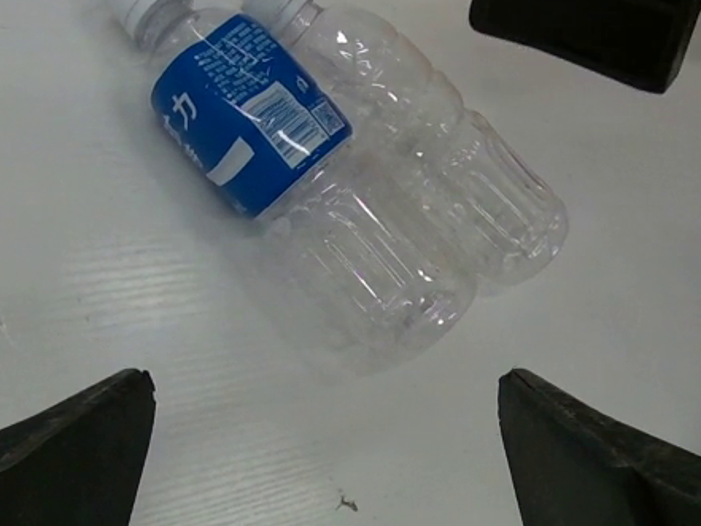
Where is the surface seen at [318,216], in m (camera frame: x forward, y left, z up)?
(0.317, 0.016, 0.023)

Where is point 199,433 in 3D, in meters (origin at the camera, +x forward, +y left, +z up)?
(0.274, 0.068, -0.076)

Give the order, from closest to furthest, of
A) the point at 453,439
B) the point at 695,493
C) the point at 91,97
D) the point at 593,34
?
the point at 695,493, the point at 593,34, the point at 91,97, the point at 453,439

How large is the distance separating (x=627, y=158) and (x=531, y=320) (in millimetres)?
185

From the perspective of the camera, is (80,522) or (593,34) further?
(593,34)

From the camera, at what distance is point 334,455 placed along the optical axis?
0.309 m

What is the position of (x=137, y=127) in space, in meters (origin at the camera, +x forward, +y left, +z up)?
(0.287, 0.097, 0.061)

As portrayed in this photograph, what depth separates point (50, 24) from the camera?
0.275 m

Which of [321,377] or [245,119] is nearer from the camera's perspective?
[245,119]

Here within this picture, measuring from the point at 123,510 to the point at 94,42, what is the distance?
22.7 centimetres

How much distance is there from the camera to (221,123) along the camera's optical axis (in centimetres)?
25.6

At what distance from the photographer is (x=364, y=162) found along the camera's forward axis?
1.076 feet

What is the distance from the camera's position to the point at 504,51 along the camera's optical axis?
1.453 ft

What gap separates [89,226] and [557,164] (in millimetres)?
324

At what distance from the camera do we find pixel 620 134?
50.5 centimetres

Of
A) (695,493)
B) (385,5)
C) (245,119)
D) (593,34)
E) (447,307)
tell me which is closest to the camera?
(695,493)

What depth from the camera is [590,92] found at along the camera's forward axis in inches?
19.39

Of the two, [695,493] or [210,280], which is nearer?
[695,493]

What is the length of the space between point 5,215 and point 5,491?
0.636ft

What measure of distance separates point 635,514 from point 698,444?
49.6 centimetres

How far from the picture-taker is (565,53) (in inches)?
8.45

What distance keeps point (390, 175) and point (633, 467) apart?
10.38 inches

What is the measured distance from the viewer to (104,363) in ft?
0.847
